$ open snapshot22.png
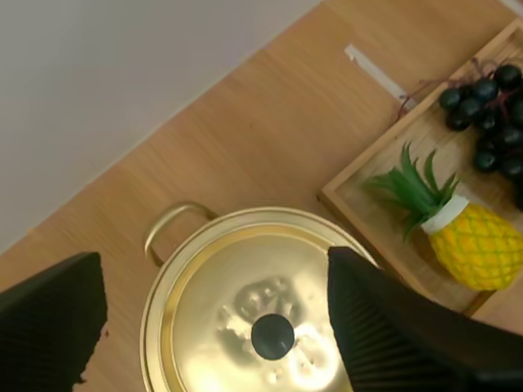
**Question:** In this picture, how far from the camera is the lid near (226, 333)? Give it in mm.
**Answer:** 259

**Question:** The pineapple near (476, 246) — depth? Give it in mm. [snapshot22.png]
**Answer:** 282

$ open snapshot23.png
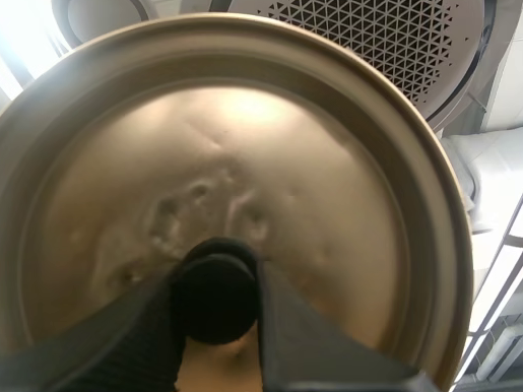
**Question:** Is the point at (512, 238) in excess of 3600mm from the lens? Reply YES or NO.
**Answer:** NO

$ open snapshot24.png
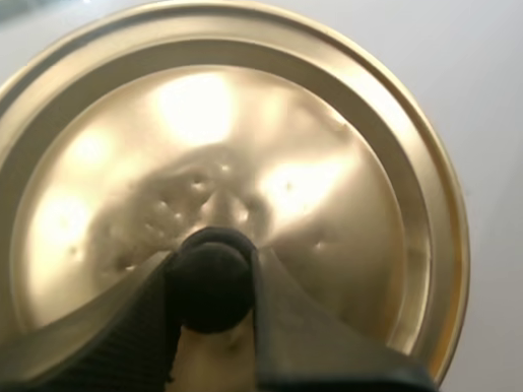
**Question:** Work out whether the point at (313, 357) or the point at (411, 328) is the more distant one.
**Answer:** point at (411, 328)

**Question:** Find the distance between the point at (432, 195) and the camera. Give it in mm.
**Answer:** 149

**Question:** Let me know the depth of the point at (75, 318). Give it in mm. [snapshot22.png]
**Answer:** 105

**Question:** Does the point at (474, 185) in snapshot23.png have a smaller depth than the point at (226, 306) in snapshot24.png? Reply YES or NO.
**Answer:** NO

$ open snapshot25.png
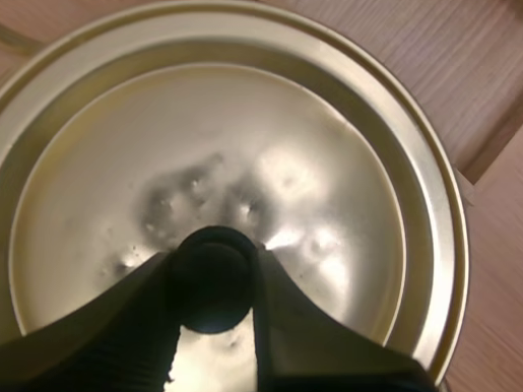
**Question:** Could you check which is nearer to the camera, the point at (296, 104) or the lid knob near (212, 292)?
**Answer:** lid knob near (212, 292)

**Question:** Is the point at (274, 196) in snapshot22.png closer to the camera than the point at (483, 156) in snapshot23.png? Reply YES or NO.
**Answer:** YES

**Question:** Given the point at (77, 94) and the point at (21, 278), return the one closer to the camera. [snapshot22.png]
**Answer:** point at (77, 94)

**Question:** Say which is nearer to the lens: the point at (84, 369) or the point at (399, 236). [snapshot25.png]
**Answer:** point at (84, 369)

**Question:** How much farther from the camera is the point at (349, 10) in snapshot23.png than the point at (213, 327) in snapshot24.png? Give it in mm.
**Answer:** 888

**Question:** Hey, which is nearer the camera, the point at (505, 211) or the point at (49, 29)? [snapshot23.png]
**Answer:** point at (49, 29)

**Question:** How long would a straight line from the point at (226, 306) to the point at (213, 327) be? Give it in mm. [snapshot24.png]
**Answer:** 8

